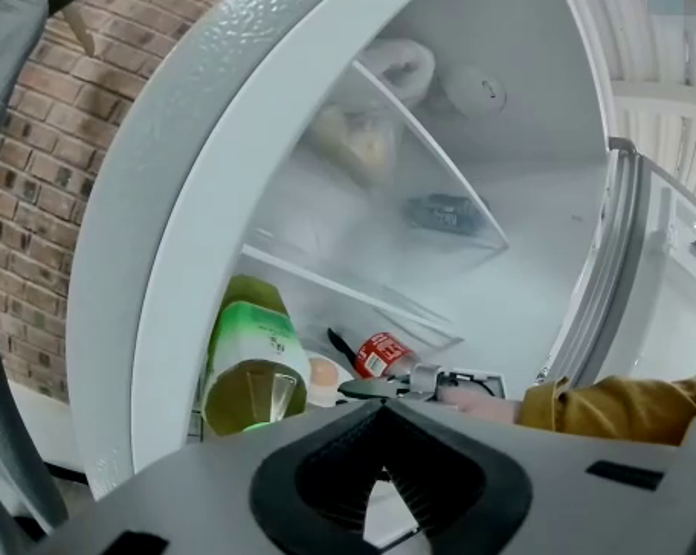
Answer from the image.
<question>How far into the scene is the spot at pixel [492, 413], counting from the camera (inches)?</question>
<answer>6.3 inches.</answer>
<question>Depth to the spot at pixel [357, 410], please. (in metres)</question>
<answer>0.093 metres from the camera.</answer>
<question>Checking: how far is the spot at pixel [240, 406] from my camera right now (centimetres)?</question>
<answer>14.5 centimetres or so.</answer>
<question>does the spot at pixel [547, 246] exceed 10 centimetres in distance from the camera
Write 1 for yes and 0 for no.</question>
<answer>1</answer>
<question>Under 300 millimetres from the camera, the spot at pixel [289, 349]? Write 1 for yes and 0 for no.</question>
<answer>1</answer>
